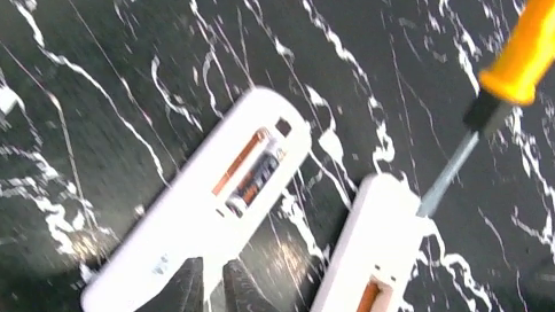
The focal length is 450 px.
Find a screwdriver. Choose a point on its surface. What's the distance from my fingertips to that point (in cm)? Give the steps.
Where the fingertips would meet: at (211, 271), depth ≈ 14.9 cm
Screwdriver: at (550, 20), depth ≈ 13.8 cm
Forward = object depth − fingertip depth = 13.8 − 14.9 = -1.1 cm
Right of the fingertips ≈ 10.6 cm
Down from the fingertips ≈ -7.9 cm
Distance = √(forward² + right² + down²) = √((-1.1)² + 10.6² + (-7.9)²) = 13.3 cm
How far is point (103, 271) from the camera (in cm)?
19.9
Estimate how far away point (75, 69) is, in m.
0.200
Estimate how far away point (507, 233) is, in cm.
32.8
